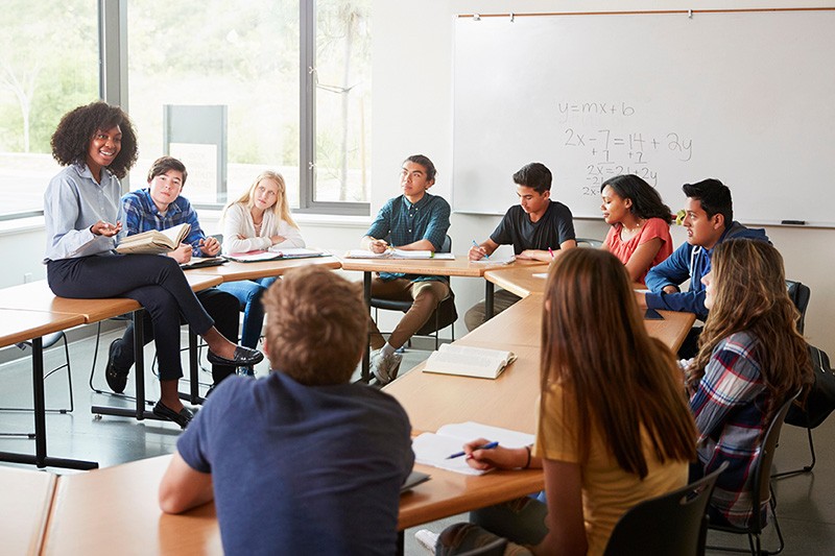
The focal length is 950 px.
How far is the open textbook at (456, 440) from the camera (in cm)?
220.1
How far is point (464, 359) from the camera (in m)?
2.90
